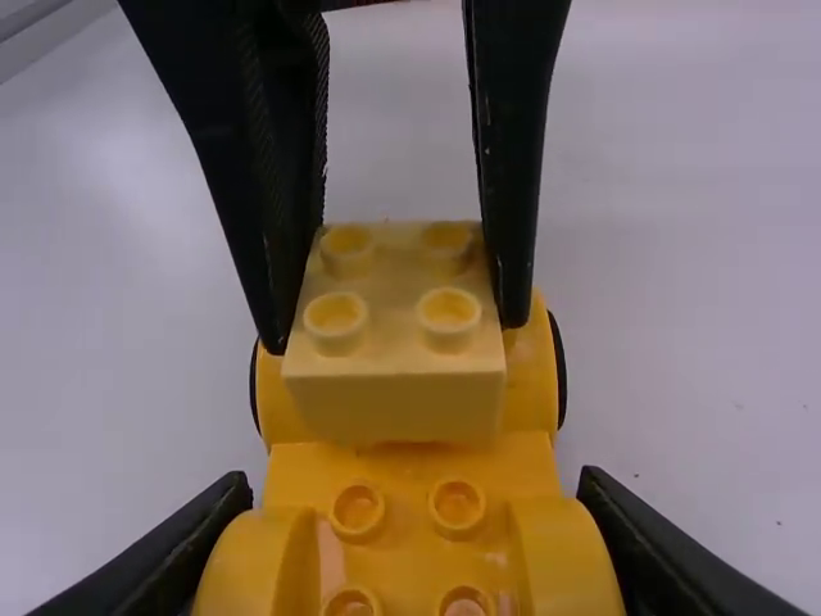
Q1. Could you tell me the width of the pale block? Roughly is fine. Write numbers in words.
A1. Thirty-three millimetres

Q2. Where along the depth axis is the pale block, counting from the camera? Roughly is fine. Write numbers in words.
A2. Eighty-two millimetres

